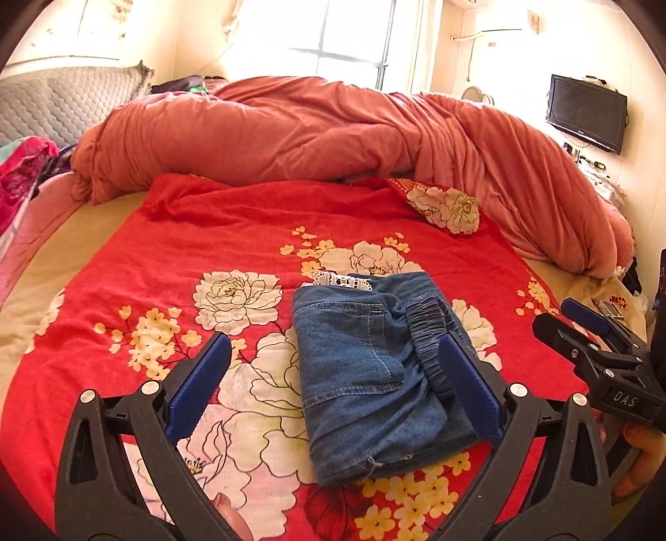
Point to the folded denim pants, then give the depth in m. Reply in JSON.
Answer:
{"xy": [374, 370], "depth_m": 0.176}

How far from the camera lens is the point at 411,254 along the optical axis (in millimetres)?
417

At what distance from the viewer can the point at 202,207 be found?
0.426 meters

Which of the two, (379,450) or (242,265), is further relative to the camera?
(242,265)

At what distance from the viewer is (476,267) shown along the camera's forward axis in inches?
16.12

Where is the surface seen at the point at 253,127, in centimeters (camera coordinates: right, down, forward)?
(-16.6, -29.3, 46.9)

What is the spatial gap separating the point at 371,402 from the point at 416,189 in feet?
1.476

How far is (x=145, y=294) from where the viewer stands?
0.257m

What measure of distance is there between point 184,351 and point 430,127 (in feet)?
2.049

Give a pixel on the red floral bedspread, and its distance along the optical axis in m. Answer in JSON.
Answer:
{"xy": [166, 258], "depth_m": 0.322}

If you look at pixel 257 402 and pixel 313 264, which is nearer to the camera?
pixel 257 402

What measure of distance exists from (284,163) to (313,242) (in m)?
0.206

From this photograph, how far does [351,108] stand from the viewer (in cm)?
54.8

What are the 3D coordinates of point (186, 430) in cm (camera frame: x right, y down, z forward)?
(-4.9, 5.5, 6.3)

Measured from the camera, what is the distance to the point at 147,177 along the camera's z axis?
1.587 ft

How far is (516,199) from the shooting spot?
0.482 metres

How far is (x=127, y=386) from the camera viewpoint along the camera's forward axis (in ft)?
0.533

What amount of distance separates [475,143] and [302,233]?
1.616 ft

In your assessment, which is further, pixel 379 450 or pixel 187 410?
pixel 379 450
